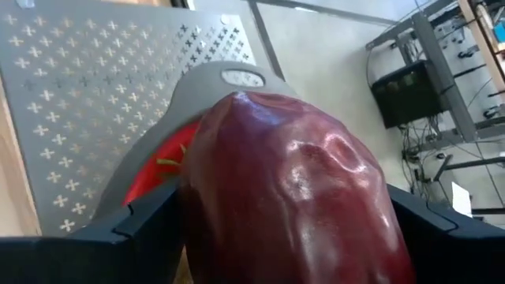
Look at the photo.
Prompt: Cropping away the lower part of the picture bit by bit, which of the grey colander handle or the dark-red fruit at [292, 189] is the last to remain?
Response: The grey colander handle

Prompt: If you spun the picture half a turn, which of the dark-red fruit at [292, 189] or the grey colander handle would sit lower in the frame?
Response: The grey colander handle

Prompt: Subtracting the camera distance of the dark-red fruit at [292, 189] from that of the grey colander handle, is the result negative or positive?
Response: Positive

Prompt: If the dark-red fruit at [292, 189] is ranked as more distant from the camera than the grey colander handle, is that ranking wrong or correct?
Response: Wrong

